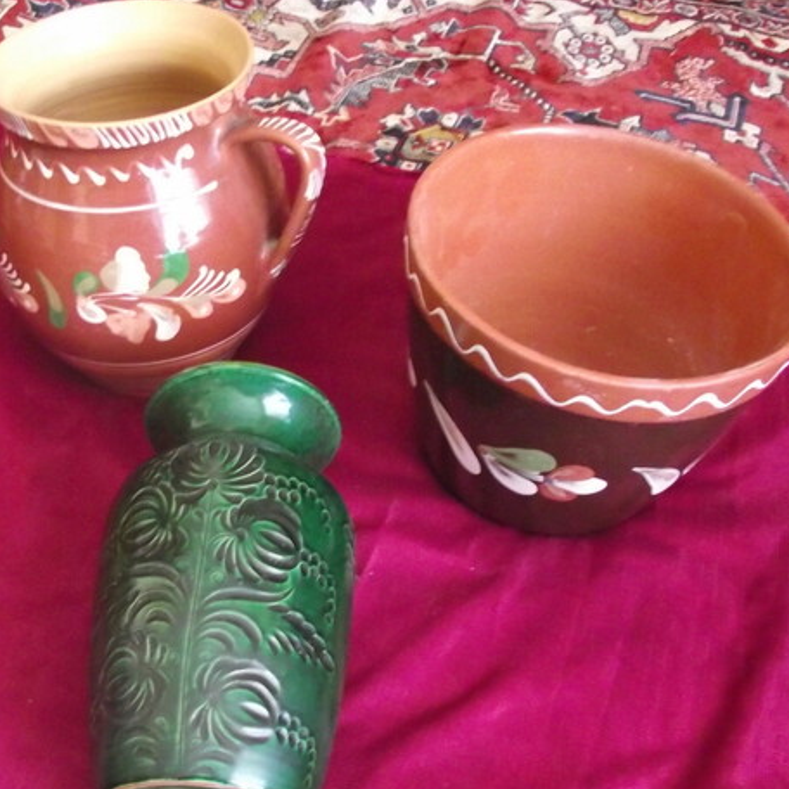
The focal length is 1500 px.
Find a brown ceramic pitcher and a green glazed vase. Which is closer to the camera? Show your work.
Brown ceramic pitcher: pixel (139, 187), depth: about 72.9 cm
Green glazed vase: pixel (224, 615), depth: about 61.6 cm
Depths: 61.6 < 72.9
Answer: green glazed vase
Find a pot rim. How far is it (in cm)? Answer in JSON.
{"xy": [594, 381], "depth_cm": 65.1}
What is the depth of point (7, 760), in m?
0.692
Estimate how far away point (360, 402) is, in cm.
84.3
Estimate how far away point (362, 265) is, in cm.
92.5
